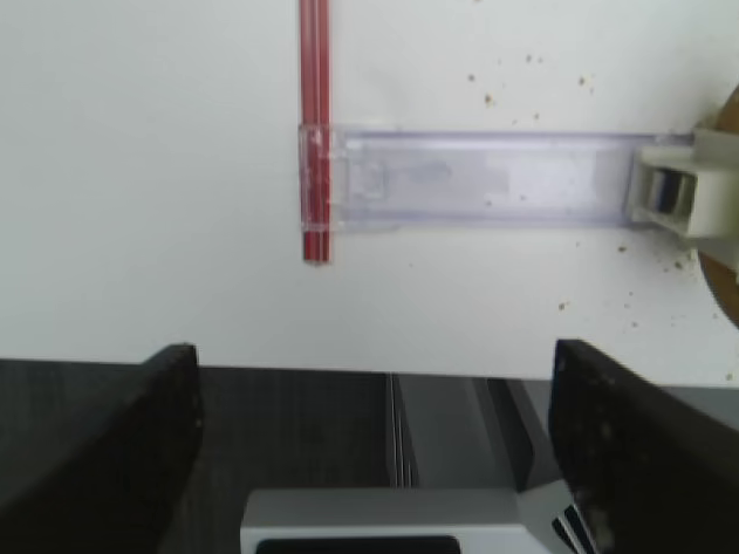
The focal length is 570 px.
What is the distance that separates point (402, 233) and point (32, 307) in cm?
15.5

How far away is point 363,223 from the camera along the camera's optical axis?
0.222m

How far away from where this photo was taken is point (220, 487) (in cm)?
118.2

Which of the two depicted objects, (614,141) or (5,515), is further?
(614,141)

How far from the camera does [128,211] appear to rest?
22.4 cm

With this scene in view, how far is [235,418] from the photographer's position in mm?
1117

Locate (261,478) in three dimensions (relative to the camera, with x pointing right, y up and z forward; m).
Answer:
(-0.214, -0.399, 1.168)

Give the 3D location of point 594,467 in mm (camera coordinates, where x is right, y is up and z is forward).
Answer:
(39, -33, 103)

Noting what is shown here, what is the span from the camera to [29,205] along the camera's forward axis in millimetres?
224

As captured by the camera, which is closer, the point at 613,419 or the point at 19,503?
the point at 19,503

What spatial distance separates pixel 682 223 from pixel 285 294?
0.475 ft

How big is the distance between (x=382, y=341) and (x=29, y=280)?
145 mm

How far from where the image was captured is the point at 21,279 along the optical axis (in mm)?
235

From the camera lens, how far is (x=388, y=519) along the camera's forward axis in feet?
0.796

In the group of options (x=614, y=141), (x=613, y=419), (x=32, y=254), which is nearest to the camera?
(x=613, y=419)

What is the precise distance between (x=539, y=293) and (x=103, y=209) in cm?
17.4

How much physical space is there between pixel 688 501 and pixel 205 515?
1279 mm

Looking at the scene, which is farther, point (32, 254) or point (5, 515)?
point (32, 254)

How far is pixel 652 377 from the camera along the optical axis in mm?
240

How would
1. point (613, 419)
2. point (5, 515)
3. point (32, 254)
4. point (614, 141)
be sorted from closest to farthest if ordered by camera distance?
point (5, 515) → point (613, 419) → point (614, 141) → point (32, 254)

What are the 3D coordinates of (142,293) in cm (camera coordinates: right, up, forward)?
(-9.2, -0.7, 23.5)

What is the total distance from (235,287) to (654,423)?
0.177m

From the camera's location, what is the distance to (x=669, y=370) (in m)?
0.238
